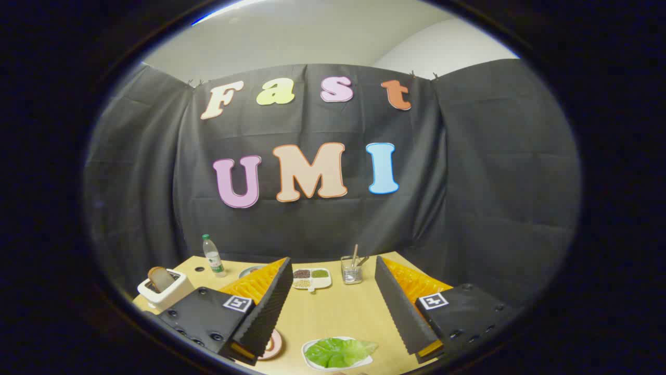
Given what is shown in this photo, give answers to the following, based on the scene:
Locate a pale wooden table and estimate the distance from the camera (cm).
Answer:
(333,317), 38.0 cm

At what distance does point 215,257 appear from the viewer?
1.712 feet

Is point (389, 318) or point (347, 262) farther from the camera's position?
point (347, 262)

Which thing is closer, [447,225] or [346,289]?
[346,289]

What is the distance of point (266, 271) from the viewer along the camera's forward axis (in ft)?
0.365

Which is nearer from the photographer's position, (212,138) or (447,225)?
(212,138)

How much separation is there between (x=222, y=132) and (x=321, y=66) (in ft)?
2.466

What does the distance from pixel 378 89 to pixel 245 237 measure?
48.65 inches

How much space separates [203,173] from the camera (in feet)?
2.380

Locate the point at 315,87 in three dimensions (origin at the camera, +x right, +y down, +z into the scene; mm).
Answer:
(-128, -692, 782)

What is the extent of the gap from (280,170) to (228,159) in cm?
30.7

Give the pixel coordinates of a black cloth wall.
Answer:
[494, 172]

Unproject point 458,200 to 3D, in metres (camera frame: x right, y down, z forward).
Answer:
(0.683, 0.038, 0.797)

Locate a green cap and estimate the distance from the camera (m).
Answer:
[206,237], 0.510 m

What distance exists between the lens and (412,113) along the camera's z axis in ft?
2.808

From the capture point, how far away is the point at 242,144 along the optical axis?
2.500 feet

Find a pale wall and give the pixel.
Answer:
[292,36]

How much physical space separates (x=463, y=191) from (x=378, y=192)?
1.648 feet

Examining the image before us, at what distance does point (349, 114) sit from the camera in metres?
0.818

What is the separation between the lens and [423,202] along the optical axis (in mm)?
880

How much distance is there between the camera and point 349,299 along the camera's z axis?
478 mm
